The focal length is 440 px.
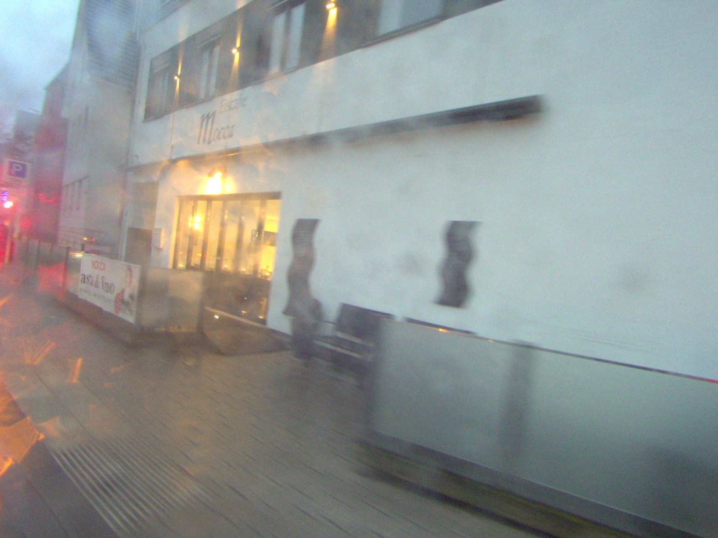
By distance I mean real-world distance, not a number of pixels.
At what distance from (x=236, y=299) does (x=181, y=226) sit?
3.14 meters

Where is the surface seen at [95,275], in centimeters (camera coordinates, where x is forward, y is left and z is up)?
(757, 447, -11)

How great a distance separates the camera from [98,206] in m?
17.2

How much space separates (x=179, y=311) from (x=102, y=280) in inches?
70.0

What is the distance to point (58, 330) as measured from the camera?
22.7 ft

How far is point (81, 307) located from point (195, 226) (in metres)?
3.27

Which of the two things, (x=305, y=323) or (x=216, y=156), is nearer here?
(x=305, y=323)

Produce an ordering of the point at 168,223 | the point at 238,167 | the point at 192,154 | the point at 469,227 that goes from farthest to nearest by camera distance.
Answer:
1. the point at 168,223
2. the point at 192,154
3. the point at 238,167
4. the point at 469,227

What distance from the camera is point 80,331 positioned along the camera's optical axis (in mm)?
7053

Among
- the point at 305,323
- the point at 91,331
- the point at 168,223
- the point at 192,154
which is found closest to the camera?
the point at 305,323

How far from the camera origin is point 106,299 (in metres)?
7.03

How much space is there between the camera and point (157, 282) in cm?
633

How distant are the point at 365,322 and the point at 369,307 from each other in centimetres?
21

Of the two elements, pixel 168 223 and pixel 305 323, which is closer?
pixel 305 323

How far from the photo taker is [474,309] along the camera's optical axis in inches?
204

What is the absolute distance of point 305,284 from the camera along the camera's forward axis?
274 inches

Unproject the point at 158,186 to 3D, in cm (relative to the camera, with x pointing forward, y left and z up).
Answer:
(1298, 583, 229)

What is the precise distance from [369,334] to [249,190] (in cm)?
412

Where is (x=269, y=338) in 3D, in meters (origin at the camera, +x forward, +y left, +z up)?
(7.57, 1.52, -1.15)

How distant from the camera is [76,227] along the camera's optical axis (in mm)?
18457

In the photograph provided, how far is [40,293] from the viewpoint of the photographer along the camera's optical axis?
10.2 metres

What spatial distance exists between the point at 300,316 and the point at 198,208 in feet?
17.4

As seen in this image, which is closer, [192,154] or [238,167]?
[238,167]
